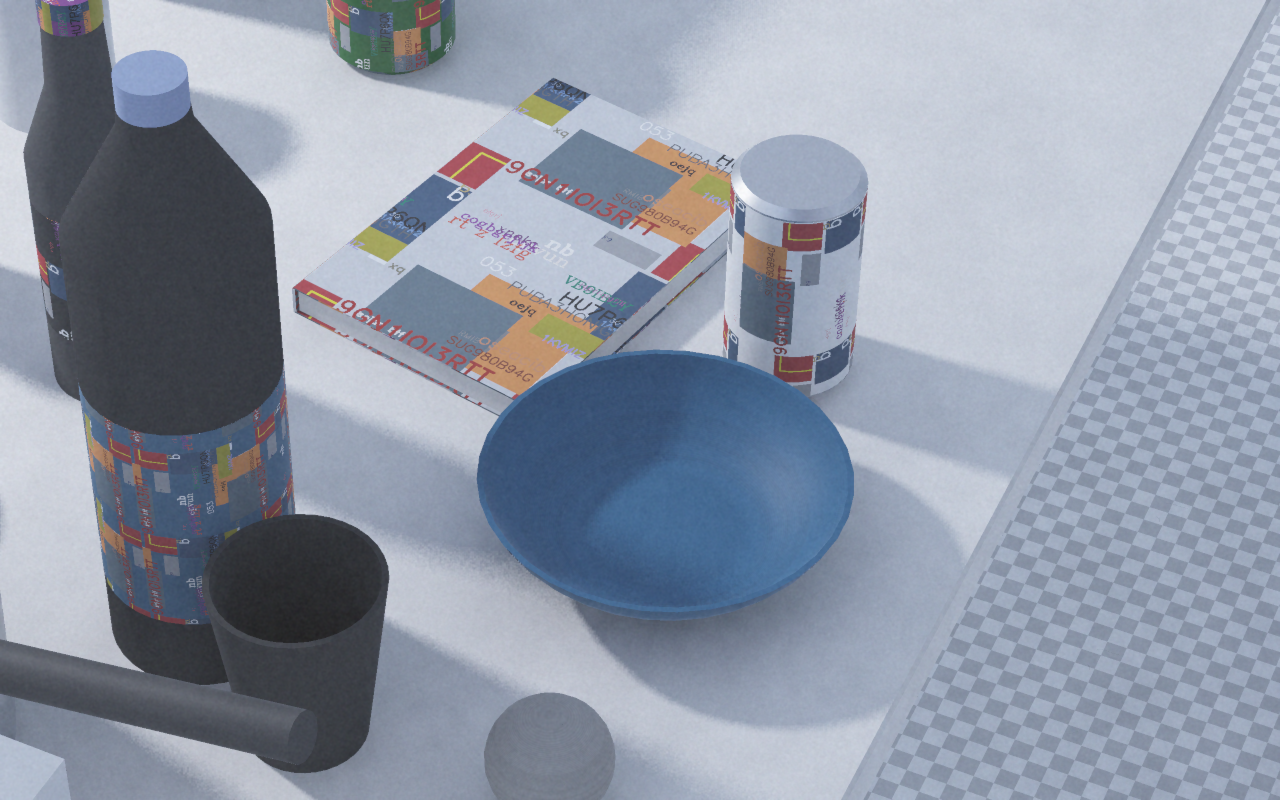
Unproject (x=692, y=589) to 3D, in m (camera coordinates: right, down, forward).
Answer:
(0.025, 0.088, 1.468)

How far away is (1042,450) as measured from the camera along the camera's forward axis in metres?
1.58

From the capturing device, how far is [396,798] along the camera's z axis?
1.38m

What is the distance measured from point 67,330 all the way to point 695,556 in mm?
327

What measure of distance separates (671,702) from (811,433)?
163 millimetres

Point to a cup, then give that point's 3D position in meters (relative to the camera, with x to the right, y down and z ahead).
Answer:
(299, 603), at (-0.151, 0.090, 1.397)

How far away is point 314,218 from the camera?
5.478 feet

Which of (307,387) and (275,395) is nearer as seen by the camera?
(275,395)

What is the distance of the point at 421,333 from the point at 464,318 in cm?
2.4

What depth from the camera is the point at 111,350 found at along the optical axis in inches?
50.92

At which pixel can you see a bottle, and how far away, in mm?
[173, 362], 1291 mm

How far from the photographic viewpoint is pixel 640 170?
5.504 feet

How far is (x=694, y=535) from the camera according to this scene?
1.49 metres

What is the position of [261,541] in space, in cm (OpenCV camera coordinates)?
(-16.5, 6.2, 137.2)

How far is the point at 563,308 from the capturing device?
1.59m

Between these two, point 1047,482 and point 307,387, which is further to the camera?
point 1047,482

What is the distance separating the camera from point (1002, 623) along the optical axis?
2434 millimetres

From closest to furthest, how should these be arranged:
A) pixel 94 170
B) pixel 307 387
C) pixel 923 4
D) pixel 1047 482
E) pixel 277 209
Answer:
pixel 94 170
pixel 307 387
pixel 277 209
pixel 923 4
pixel 1047 482

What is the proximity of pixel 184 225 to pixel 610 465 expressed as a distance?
0.33 metres
